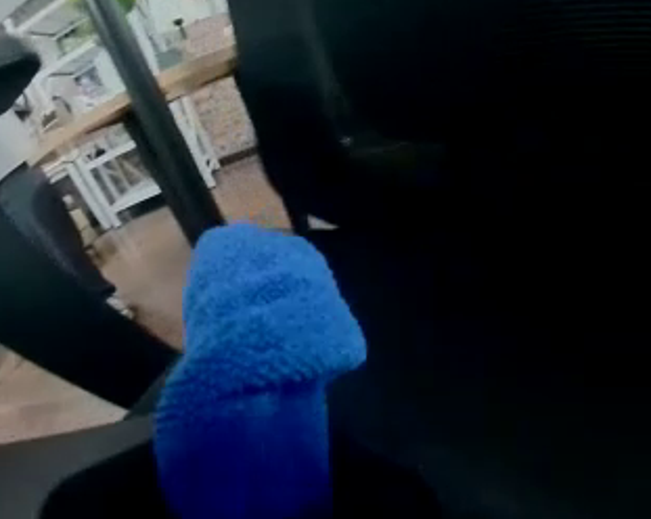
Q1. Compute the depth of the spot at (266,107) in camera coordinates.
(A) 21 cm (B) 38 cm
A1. A

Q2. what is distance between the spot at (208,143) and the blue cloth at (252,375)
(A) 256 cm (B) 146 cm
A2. A

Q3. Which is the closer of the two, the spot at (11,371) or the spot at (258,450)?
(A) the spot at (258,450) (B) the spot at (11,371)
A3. A

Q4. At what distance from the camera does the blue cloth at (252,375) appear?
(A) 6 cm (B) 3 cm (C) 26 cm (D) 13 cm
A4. A

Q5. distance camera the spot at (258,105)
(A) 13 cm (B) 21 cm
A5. B

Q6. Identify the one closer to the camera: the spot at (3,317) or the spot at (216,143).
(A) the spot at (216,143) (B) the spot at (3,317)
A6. B

